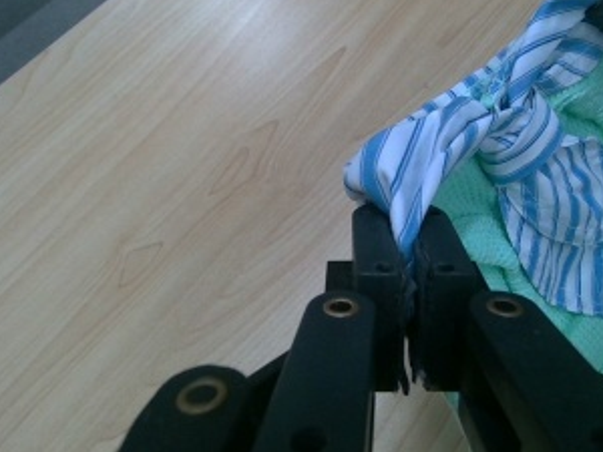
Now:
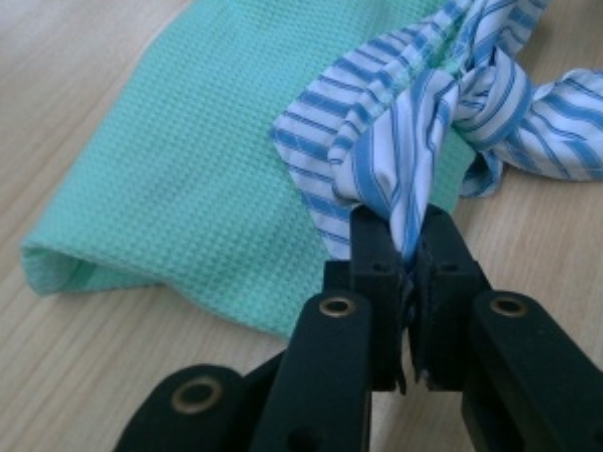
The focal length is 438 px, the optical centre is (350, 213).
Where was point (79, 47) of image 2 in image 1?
hidden
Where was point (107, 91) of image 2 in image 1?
hidden
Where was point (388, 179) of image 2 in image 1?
moved
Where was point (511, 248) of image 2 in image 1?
out of view
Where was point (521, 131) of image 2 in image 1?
moved
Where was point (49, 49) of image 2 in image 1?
hidden
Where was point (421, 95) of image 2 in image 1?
moved
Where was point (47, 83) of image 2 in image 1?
hidden
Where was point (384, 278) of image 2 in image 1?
on the gripper
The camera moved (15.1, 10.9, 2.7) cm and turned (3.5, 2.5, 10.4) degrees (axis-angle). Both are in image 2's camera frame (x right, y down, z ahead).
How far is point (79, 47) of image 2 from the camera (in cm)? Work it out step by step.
Match in image 1: hidden, so can't triangulate
Depth by eye ≈ 19.9 cm
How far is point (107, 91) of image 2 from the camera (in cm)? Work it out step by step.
Match in image 1: hidden, so can't triangulate
Depth by eye ≈ 18.4 cm
